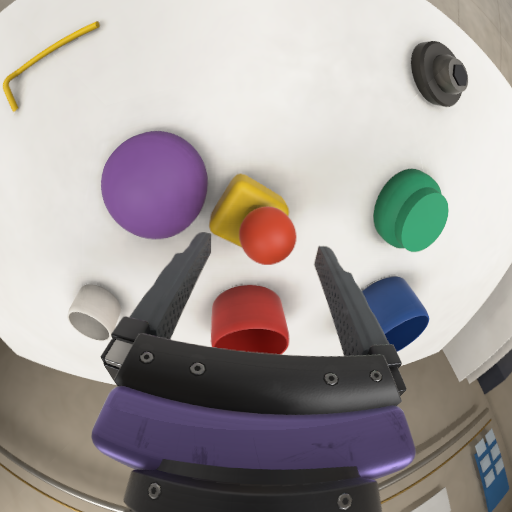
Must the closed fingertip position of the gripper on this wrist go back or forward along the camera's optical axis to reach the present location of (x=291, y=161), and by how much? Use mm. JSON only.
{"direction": "forward", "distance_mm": 19}

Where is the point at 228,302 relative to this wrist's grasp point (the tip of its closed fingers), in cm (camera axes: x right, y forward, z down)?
(-3.8, 8.4, 5.9)

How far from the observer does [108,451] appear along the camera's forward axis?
0.03m

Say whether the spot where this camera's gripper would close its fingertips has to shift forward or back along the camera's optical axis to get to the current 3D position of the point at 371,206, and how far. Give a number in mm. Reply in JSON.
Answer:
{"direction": "forward", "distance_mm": 54}

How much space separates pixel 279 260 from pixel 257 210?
0.04m

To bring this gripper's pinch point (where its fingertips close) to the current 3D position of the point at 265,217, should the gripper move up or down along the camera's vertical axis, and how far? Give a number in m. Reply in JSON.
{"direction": "up", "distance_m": 0.021}

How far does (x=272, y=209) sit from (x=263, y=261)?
0.04 m

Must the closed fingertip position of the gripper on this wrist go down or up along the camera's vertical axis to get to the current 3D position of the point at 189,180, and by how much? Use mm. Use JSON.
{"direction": "up", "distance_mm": 53}

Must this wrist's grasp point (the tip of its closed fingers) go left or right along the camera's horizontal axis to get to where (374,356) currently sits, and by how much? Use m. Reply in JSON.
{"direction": "right", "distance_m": 0.033}

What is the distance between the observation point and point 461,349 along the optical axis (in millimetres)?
627

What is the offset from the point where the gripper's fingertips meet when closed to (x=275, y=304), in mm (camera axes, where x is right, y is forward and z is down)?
(17, 92, 63)

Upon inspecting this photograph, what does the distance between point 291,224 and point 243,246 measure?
38 mm

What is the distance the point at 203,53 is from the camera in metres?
0.12

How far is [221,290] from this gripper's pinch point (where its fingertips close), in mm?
128

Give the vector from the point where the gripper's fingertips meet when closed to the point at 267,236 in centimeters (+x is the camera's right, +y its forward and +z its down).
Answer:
(0.2, -2.0, -0.8)

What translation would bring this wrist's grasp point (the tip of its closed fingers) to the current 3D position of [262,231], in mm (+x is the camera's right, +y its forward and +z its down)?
(-2, -20, -11)

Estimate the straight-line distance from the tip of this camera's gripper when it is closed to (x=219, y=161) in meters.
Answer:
0.09

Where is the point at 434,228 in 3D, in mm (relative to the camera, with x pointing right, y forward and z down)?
(205, 197, -32)

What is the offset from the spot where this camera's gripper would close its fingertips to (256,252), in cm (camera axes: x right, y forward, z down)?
(-0.6, -1.3, 0.3)

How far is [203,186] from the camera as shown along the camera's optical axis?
173 mm
